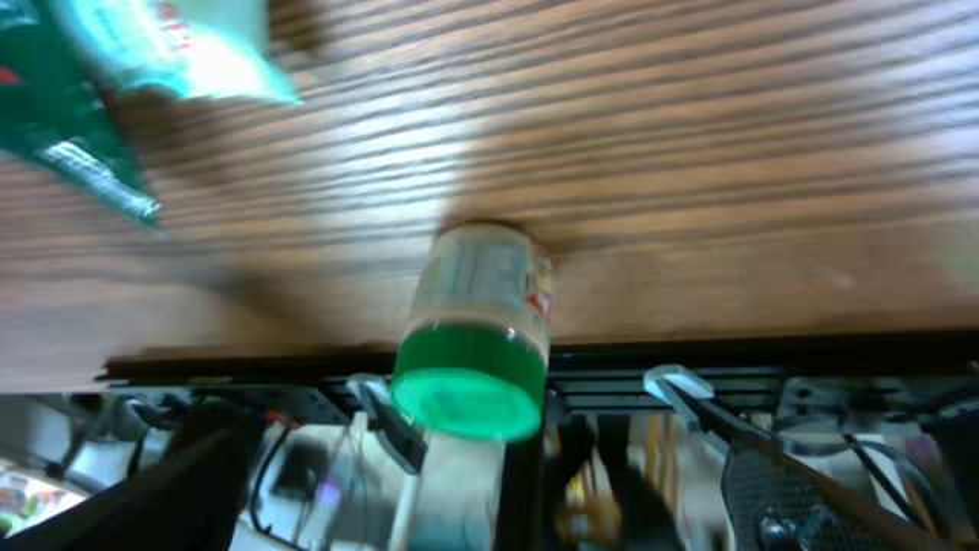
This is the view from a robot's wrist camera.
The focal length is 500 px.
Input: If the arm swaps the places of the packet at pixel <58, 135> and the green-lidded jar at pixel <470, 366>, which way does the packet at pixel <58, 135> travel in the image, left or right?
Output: right
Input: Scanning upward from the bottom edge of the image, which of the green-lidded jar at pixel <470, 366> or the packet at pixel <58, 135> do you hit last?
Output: the packet
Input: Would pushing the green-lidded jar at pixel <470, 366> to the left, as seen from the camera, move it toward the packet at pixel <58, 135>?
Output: yes
